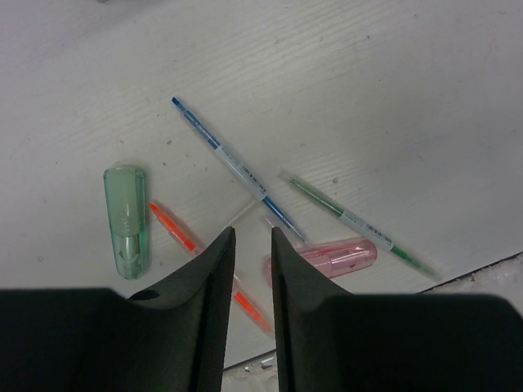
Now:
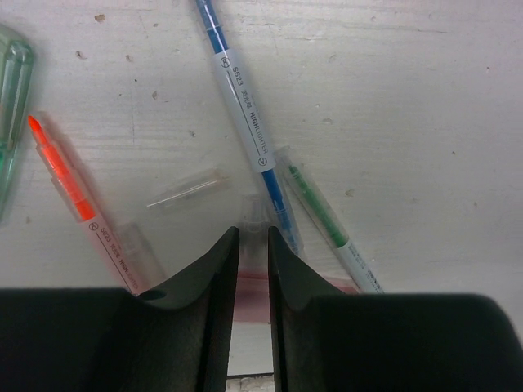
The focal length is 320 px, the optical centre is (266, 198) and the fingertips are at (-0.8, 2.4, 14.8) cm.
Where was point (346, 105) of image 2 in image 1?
[309, 133]
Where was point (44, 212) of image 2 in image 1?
[168, 255]
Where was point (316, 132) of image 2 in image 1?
[299, 154]
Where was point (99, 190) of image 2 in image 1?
[193, 231]
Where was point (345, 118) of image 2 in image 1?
[311, 140]
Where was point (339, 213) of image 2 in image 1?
[332, 196]
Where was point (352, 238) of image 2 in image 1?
[347, 208]
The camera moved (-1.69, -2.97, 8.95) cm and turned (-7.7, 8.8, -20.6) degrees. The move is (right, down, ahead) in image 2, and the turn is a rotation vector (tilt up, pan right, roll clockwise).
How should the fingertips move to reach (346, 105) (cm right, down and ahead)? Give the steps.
In image 1: (309, 133)
Lens distortion: small
With the camera's turn undone = (309, 133) rotated by (7.7, -8.8, 20.6) degrees = (289, 100)
Disparity in x = 289 − 346 = -57 px
Pixels from centre = 289 − 266 = 23 px
Depth = (focal length × move right − pixels from centre × move ahead) ÷ disparity = (320 × (-1.69) − 23 × 8.95) ÷ (-57) = (-540.8 − 205.85) ÷ (-57) = -746.65 ÷ (-57) = 13.1 cm
Right of the camera = (x − centre x) × depth ÷ focal length = (346 − 266) × 13.1 ÷ 320 = 3.3 cm
Down from the camera = (y − centre y) × depth ÷ focal length = (105 − 198) × 13.1 ÷ 320 = -3.8 cm
Offset = (right, down, depth) − fingertips = (3.3, -3.8, 13.1) − (-0.8, 2.4, 14.8) = (4.1, -6.2, -1.7) cm
Between the fingers? no
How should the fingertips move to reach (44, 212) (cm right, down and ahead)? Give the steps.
In image 1: (168, 255)
Lens distortion: small
With the camera's turn undone = (168, 255) rotated by (7.7, -8.8, 20.6) degrees = (106, 165)
Disparity in x = 106 − 44 = 62 px
Pixels from centre = 106 − 266 = -160 px
Depth = (focal length × move right − pixels from centre × move ahead) ÷ disparity = (320 × (-1.69) − (-160) × 8.95) ÷ 62 = (-540.8 − (-1432)) ÷ 62 = 891.2 ÷ 62 = 14.4 cm
Right of the camera ≈ -10.2 cm
Down from the camera ≈ 0.6 cm
Offset = (right, down, depth) − fingertips = (-10.2, 0.6, 14.4) − (-0.8, 2.4, 14.8) = (-9.4, -1.8, -0.4) cm
Between the fingers? no
